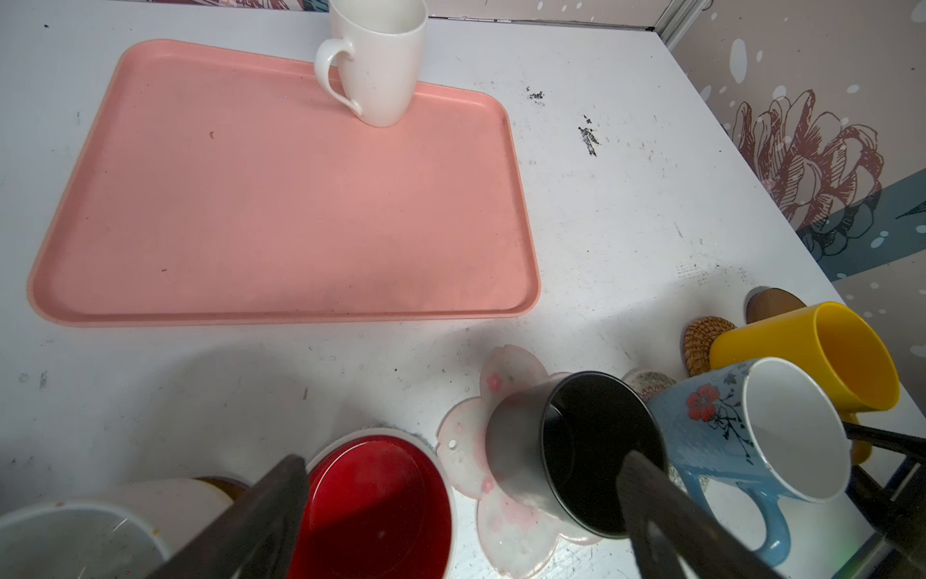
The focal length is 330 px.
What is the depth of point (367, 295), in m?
0.28
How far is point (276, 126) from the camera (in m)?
0.32
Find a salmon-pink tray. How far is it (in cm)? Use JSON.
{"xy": [242, 208], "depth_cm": 28.2}
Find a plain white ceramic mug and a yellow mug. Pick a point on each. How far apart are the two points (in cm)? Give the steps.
Plain white ceramic mug: at (381, 57), depth ~ 27.3 cm
Yellow mug: at (789, 332), depth ~ 26.9 cm
Difference across the image ~ 40.1 cm
Depth difference = 27.3 - 26.9 = 0.4 cm
Distance = sqrt(difference across the image**2 + depth difference**2) = sqrt(40.1**2 + 0.4**2) = 40.1 cm
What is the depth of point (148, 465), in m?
0.21
